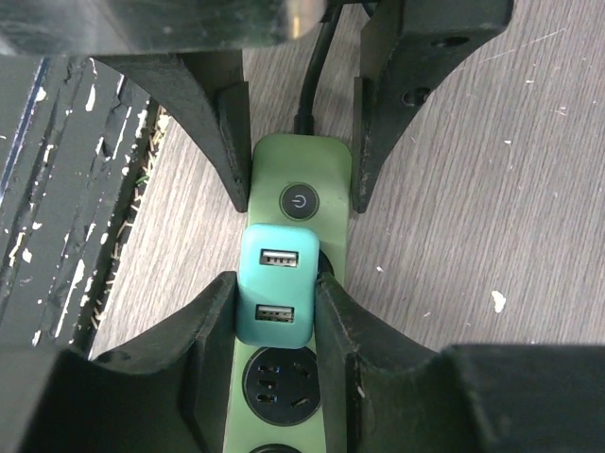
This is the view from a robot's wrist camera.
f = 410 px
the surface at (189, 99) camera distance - 12 centimeters
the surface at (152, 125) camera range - 21 centimeters
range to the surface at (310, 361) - 17 centimeters
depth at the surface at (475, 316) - 21 centimeters
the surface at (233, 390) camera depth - 17 centimeters
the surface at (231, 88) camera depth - 15 centimeters
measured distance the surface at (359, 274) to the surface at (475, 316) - 6 centimeters
